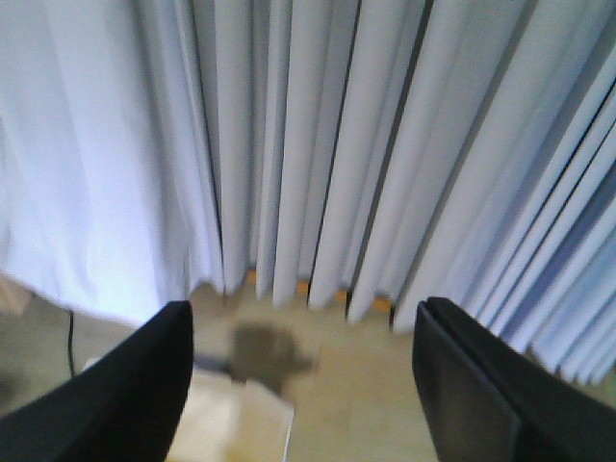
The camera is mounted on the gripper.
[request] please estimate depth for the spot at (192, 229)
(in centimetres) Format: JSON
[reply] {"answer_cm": 114.3}
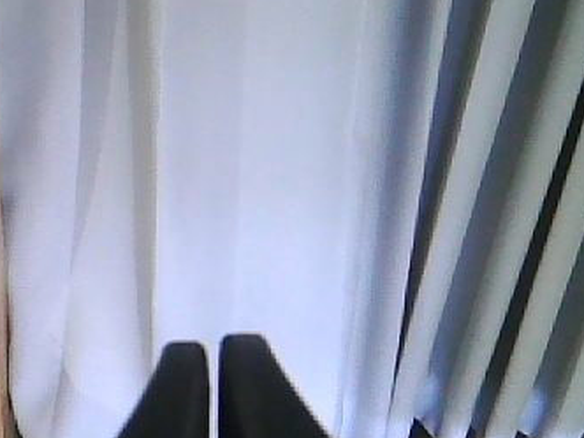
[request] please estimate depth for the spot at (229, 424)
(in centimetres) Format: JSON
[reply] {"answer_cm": 9.9}
